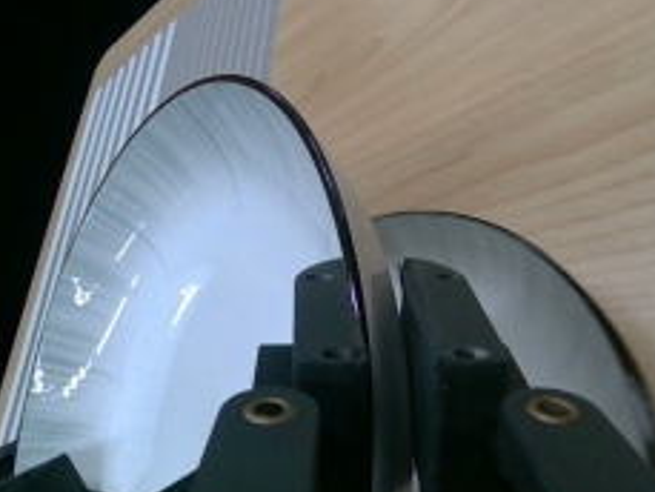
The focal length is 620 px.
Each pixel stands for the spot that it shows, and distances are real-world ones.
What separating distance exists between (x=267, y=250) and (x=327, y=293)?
8.4 centimetres

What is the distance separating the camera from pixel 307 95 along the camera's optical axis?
14.10 inches

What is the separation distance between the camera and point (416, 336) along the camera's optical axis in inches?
3.48

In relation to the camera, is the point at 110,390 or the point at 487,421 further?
the point at 110,390

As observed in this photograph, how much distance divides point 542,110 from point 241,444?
0.677 ft

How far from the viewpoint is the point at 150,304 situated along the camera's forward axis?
0.206 metres

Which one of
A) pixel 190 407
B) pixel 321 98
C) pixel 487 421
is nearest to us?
pixel 487 421

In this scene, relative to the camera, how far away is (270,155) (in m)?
0.171

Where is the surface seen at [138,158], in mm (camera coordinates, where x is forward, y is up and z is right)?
(199, 28, -60)

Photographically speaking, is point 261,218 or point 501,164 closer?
point 261,218

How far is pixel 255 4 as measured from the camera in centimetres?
45.8

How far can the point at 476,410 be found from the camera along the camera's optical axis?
0.076 m

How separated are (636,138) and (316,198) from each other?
115 mm

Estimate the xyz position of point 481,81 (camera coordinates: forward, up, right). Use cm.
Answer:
(26.4, 6.9, 6.5)

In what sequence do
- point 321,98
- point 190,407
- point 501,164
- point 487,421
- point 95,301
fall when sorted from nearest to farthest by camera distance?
1. point 487,421
2. point 190,407
3. point 95,301
4. point 501,164
5. point 321,98

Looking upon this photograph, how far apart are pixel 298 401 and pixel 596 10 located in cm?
22.2

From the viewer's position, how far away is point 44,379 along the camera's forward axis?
0.703 feet

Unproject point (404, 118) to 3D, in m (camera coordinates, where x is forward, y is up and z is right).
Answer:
(0.291, 0.059, 0.035)

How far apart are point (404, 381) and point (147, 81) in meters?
0.526

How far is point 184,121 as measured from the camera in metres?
0.188

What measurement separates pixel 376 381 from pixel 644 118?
0.168 metres

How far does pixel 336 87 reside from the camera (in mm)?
341
